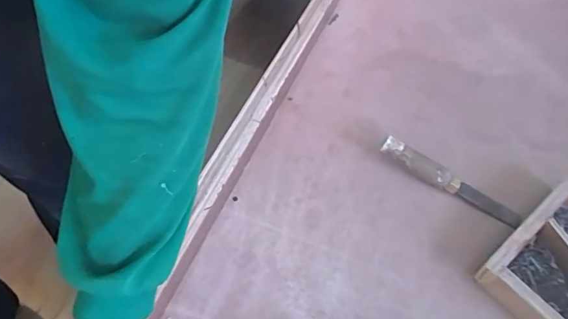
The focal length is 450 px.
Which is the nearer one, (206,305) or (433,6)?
(206,305)

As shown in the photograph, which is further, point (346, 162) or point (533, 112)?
point (533, 112)

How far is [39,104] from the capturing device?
41.4cm

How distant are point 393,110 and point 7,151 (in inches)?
20.55

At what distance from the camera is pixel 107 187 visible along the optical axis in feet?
1.01

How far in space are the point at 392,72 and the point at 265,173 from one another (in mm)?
313

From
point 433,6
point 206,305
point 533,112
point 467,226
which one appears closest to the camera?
point 206,305

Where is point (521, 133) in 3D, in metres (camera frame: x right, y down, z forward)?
(0.358, -0.039, 0.679)

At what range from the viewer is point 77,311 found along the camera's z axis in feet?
1.16

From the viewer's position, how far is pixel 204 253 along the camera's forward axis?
531 millimetres

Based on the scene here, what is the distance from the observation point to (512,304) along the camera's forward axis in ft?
1.65

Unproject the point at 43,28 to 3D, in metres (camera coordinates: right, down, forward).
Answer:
(-0.141, -0.077, 0.261)

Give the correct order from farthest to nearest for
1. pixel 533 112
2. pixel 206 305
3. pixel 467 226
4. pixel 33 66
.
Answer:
1. pixel 533 112
2. pixel 467 226
3. pixel 206 305
4. pixel 33 66

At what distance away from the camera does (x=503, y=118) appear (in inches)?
27.94

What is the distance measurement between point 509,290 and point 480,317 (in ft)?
0.14

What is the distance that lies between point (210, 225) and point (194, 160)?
24.4cm

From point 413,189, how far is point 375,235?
0.09 meters

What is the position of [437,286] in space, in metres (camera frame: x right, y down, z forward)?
(0.179, 0.148, 0.528)

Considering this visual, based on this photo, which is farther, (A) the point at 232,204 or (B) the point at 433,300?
(A) the point at 232,204

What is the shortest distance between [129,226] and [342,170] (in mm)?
354

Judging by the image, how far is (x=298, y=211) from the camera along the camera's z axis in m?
0.58

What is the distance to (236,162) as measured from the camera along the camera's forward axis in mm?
575

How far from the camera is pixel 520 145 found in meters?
0.67
